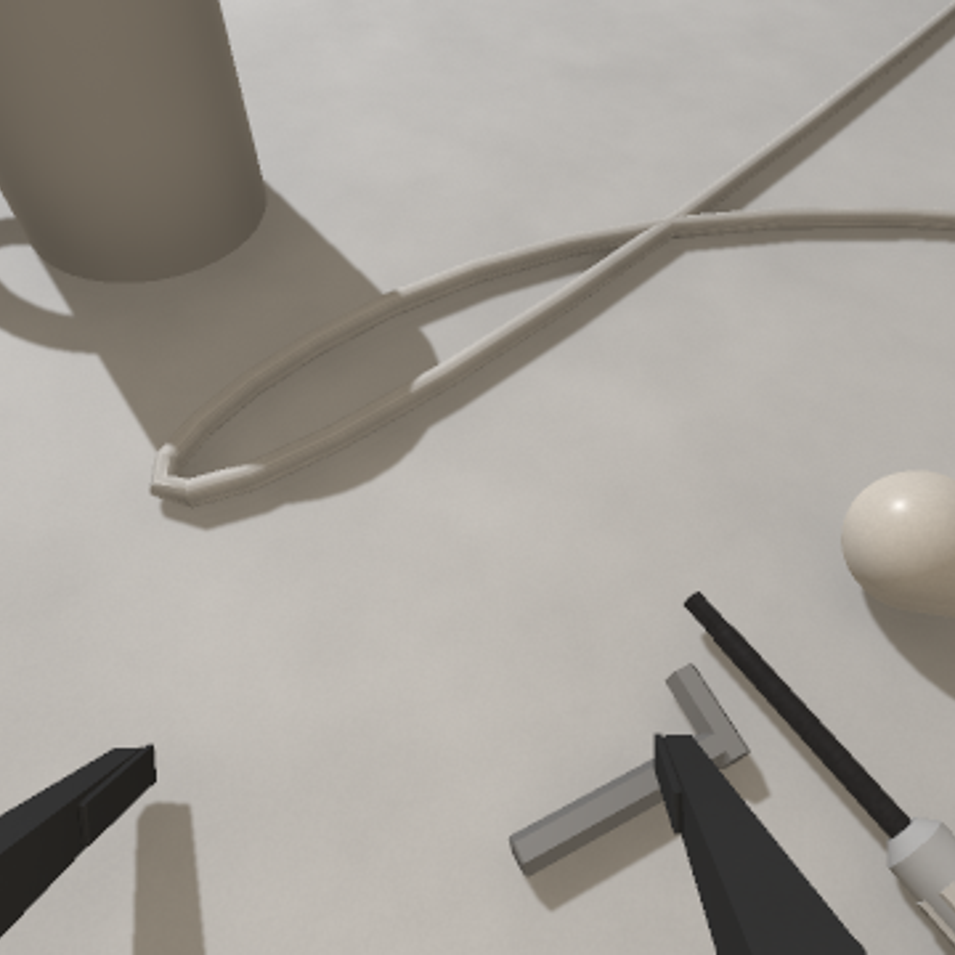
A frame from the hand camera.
1. To center the mug on the gripper's axis, what sideways and vertical motion is required?
0.085 m to the left / 0.132 m up
2. What's the straight-line gap from fingertip to the spot at [412, 531]?
0.056 m
3. From the tips of the fingers, how far forward along the approach axis is the bulb?
0.018 m
4. left or right of the gripper, the hex key?
right
5. How much should the hand move up or down, in its own frame, to line up with the bulb?
0.033 m up
6. What lateral and vertical jog brings the TCP onto the line toward the screwdriver?
0.092 m to the right / 0.013 m down
7. How far in front of the end effector tip, along its axis, is the mug?
0.055 m
